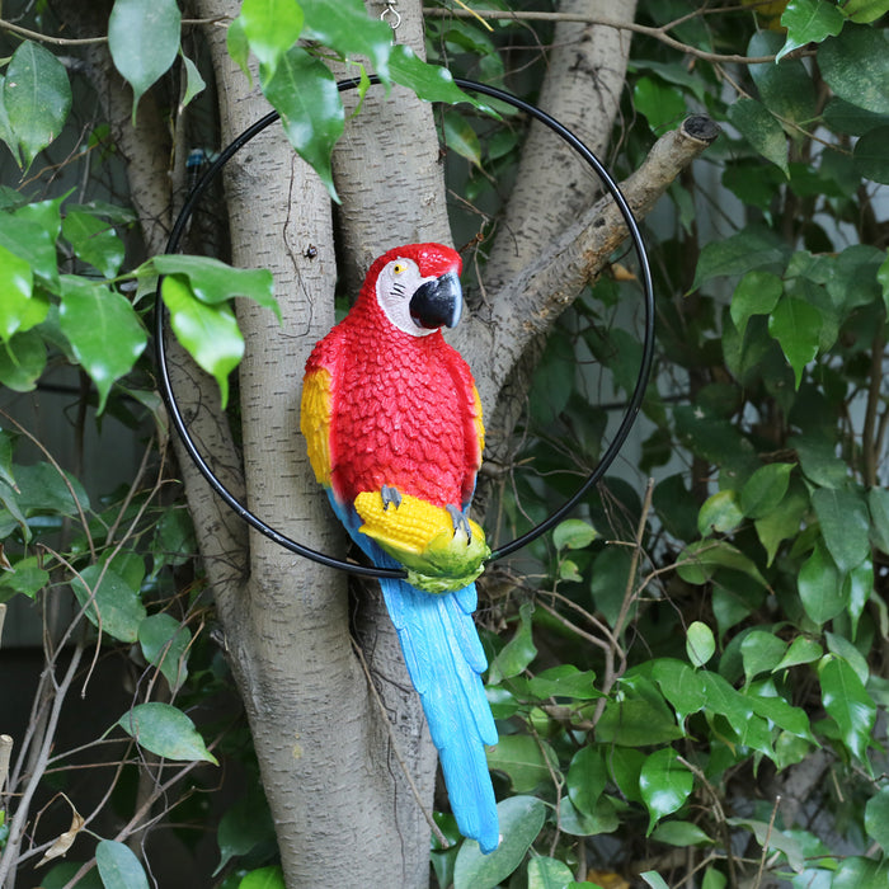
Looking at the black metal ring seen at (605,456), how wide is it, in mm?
291
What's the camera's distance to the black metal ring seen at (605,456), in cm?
86.0
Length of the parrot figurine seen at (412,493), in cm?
34.5
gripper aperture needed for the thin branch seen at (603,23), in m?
0.005
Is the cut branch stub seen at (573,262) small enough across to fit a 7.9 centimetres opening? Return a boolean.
True
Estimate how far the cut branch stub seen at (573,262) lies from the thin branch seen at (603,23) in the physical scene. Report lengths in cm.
16.7
